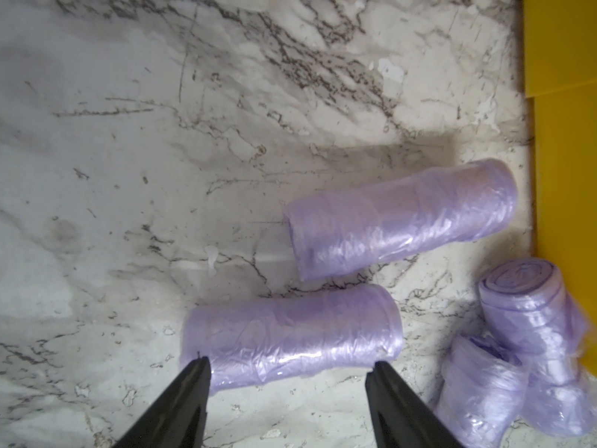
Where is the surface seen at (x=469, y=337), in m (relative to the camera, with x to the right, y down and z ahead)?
(0.106, 0.066, 0.161)

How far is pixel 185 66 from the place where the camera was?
105 millimetres

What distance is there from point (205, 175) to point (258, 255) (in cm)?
4.5

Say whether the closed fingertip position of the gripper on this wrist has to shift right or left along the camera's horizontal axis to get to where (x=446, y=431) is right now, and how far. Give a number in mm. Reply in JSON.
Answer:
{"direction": "right", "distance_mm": 40}

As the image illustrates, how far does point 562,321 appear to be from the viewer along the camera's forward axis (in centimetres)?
13.6

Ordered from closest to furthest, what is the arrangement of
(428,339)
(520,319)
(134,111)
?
(134,111)
(520,319)
(428,339)

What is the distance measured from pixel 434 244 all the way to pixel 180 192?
0.382ft

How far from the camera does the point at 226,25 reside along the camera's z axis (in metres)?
0.105

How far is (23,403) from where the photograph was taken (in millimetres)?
119

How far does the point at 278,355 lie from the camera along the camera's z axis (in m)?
0.108

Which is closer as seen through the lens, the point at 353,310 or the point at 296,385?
the point at 353,310

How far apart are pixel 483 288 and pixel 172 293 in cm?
17.2

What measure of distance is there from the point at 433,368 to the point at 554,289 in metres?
0.079

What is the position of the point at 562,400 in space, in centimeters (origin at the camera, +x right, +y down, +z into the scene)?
(14.8, 9.3, 14.7)

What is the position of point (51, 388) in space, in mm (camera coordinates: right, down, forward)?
(-127, 79, 121)

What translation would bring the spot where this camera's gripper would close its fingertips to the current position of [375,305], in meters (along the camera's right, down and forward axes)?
(0.041, -0.016, 0.027)

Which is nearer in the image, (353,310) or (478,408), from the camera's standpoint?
(353,310)

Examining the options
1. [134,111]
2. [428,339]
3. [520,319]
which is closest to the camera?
[134,111]

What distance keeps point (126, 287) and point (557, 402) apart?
24.2 cm

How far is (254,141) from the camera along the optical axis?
4.59 inches

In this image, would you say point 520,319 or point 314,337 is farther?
point 520,319

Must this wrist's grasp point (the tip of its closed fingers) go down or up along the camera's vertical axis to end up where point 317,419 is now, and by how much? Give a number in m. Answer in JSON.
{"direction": "down", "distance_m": 0.065}

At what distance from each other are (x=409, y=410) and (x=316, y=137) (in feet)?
0.338

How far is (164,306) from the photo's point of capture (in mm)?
124

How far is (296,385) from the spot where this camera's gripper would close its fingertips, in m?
0.068

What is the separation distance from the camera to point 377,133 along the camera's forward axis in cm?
12.8

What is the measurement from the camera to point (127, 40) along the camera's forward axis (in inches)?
3.88
